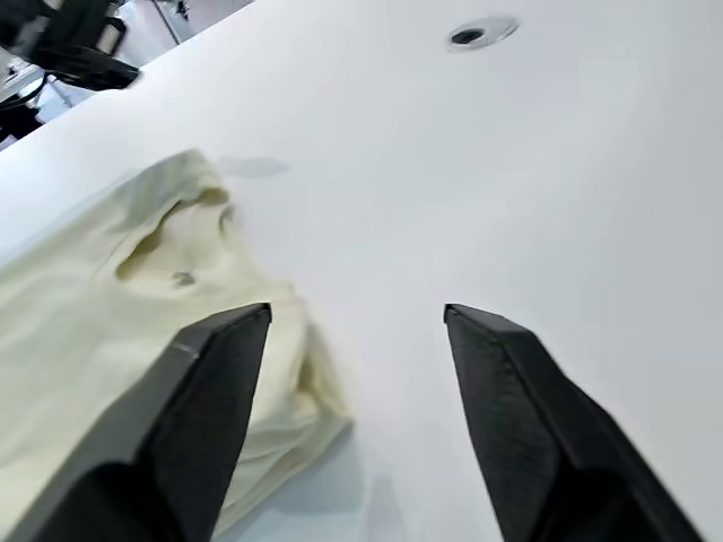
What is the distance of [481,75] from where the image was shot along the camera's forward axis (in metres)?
0.264

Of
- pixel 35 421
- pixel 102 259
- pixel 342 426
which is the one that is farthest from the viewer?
pixel 102 259

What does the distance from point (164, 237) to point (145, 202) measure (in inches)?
1.86

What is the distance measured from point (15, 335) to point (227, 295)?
0.533 feet

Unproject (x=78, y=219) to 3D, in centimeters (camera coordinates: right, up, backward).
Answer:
(-23.2, 5.8, -28.1)

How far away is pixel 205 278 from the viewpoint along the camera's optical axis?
21.3 cm

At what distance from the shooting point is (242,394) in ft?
0.272

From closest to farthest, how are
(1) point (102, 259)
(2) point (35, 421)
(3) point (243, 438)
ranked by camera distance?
(3) point (243, 438), (2) point (35, 421), (1) point (102, 259)

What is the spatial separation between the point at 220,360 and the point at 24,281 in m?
0.305

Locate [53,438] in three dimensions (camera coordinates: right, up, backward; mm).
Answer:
(-150, -73, -166)

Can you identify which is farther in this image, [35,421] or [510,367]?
[35,421]

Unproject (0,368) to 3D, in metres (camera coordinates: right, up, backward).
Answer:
(-0.227, -0.050, -0.212)

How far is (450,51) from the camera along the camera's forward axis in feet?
1.003

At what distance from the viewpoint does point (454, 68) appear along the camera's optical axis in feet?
0.930

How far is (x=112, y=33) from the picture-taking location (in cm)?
22.9

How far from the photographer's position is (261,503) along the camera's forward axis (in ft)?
0.415

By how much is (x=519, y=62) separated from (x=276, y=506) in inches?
12.60

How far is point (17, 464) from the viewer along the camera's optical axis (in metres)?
0.160

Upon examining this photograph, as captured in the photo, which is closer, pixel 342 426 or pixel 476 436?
pixel 476 436

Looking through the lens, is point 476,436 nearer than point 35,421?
Yes

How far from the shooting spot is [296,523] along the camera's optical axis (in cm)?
12.0

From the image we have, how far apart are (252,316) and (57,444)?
0.152 metres

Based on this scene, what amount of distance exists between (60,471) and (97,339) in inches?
7.55
